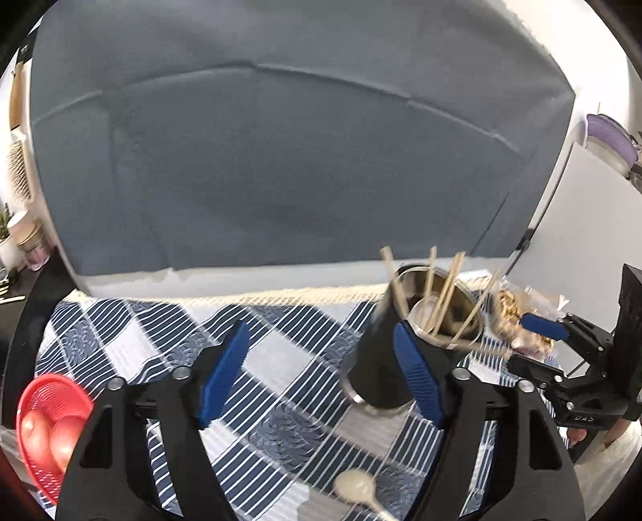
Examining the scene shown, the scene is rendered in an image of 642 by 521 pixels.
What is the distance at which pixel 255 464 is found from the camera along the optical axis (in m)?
0.192

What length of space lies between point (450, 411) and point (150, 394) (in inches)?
4.00

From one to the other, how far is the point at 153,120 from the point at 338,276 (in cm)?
39.2

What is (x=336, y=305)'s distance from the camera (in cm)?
39.4

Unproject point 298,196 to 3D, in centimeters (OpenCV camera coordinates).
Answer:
(-3.0, -9.3, 34.7)

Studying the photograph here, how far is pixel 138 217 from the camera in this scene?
291mm

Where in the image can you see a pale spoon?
[357,487]

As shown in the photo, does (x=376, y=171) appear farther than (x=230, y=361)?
Yes

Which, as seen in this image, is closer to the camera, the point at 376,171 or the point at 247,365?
the point at 247,365

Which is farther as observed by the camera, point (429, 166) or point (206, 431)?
point (429, 166)

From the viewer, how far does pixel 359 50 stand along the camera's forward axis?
0.220m

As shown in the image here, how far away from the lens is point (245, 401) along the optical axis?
0.817ft

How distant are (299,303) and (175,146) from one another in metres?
0.291

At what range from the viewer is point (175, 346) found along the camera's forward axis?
278 millimetres

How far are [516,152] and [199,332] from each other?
68.9cm

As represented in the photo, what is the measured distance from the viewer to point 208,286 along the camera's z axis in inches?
15.48

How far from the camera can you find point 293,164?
1.021 feet

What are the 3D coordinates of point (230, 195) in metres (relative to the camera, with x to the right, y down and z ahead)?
(-0.122, -0.090, 0.318)

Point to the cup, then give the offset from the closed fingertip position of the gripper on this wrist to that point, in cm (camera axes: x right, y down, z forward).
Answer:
[381, 361], offset (5.9, 6.1, 8.7)
